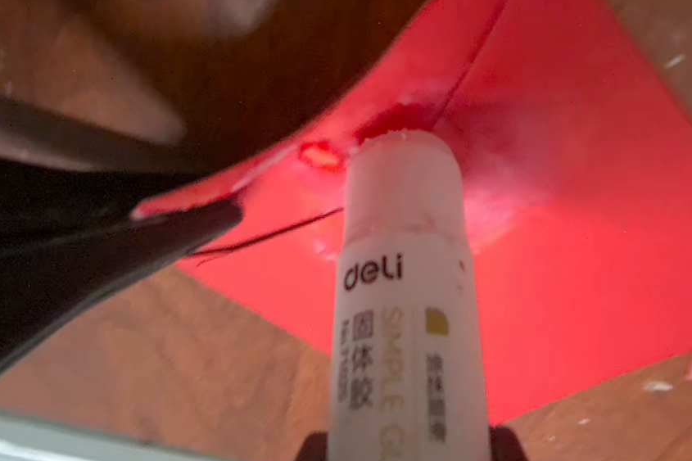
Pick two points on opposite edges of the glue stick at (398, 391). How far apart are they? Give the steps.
Physical span: about 2.2 cm
Edges: (332, 391), (485, 391)
Span in the image = 485 - 332 = 153 px
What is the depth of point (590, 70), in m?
0.100
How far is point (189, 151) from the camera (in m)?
0.120
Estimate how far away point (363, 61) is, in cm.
10.4
